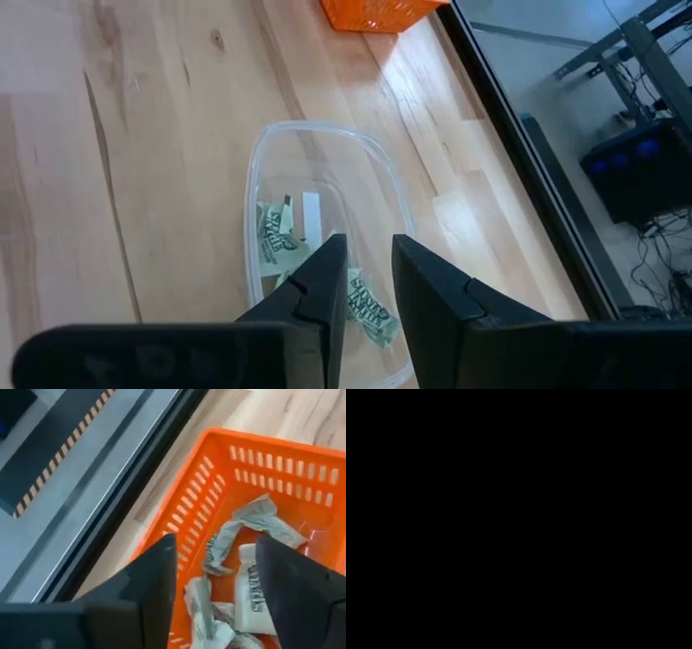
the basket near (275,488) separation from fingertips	12 centimeters
